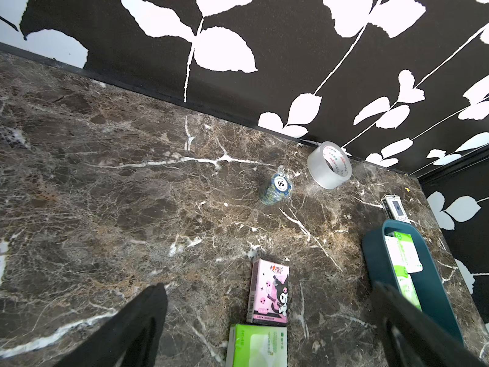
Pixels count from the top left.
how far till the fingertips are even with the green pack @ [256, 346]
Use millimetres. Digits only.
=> 72
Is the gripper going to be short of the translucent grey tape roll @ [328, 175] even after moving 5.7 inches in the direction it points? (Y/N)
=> Y.
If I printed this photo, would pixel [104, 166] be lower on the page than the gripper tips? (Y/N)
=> N.
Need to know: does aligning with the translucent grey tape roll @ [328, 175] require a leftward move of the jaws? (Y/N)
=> N.
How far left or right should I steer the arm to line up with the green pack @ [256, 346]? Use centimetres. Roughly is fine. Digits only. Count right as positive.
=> -2
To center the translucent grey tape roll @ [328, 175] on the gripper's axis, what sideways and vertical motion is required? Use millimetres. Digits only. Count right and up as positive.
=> (122, -112)
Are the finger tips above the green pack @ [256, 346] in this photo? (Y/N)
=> Y.
